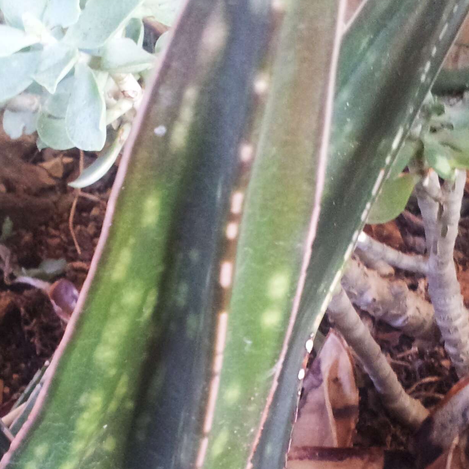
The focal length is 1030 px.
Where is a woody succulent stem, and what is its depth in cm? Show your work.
Position in the image: (446, 272)
Edge pixels: (433, 171), (465, 376)
Size in the image = √((465 − 433)² + (376 − 171)²) = 207 px
Actual size ≈ 10.6 cm
Distance from the camera = focal length × actual size ÷ size in the image = 1030 × 10.6 ÷ 207 = 52.7 cm
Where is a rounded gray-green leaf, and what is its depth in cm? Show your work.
Position in the image: (86, 112)
Edge pixels: (83, 63), (88, 150)
Size in the image = √((88 − 83)² + (150 − 63)²) = 87 px
Actual size ≈ 3.6 cm
Distance from the camera = focal length × actual size ÷ size in the image = 1030 × 3.6 ÷ 87 = 42.6 cm
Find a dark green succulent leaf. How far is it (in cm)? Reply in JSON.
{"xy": [176, 297], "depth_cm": 29.6}
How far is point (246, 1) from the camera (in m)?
0.258
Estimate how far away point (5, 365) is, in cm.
63.8
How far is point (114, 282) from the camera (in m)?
0.291
